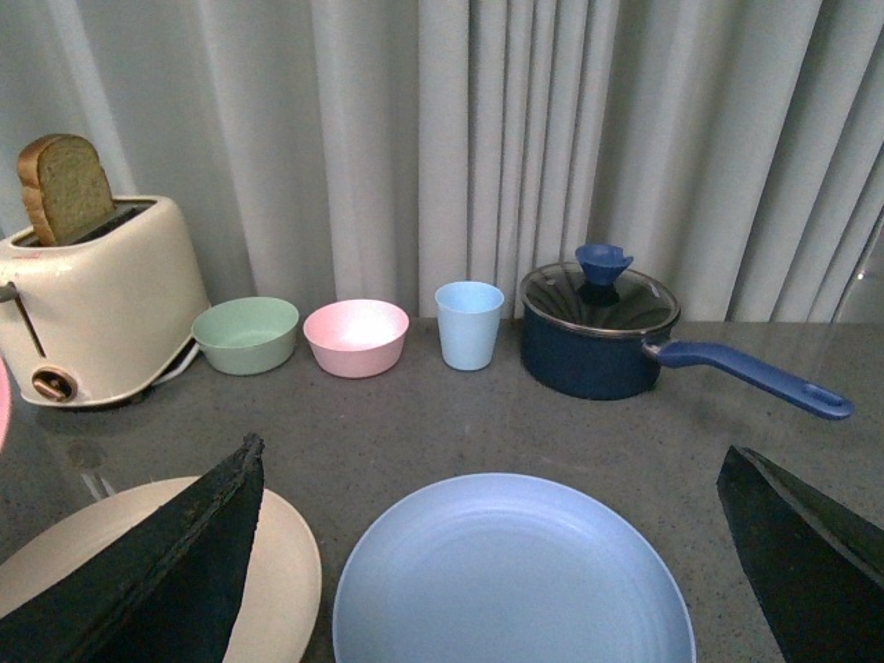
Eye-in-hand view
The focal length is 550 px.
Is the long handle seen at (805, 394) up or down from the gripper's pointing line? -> Down.
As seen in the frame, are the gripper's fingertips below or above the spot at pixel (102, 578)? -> Above.
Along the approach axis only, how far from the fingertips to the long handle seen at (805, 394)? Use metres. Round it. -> About 0.27 m.
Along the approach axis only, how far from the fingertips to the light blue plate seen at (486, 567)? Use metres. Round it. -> About 0.18 m.
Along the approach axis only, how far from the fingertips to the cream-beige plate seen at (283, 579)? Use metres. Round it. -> About 0.16 m.
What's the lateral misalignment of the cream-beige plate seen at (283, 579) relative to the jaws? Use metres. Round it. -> Left by 0.12 m.
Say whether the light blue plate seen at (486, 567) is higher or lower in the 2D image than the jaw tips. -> Lower.
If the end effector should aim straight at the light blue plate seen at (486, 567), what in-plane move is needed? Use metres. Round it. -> Right by 0.02 m, down by 0.27 m.
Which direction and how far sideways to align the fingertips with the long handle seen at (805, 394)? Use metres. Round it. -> Right by 0.28 m.
